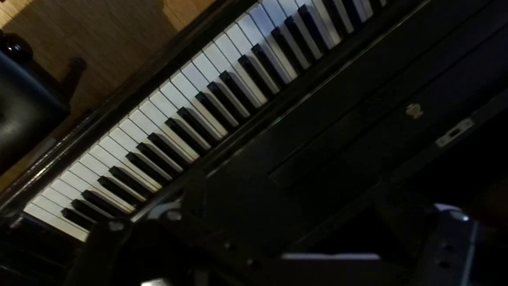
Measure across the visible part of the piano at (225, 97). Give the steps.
Real size ≈ 40.4 cm
Edge pixels: (208, 9), (254, 243)
Apparent size = √((254 − 208)² + (243 − 9)²) = 238 px
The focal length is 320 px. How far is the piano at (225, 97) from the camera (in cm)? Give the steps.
Depth = focal length × real size / apparent size = 320 × 40.4 / 238 = 54.3 cm
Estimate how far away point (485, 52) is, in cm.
48.9
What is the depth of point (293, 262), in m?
0.094
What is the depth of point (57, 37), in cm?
111.8
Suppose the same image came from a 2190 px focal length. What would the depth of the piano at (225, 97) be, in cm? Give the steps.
Depth = focal length × real size / apparent size = 2190 × 40.4 / 238 = 371.7 cm
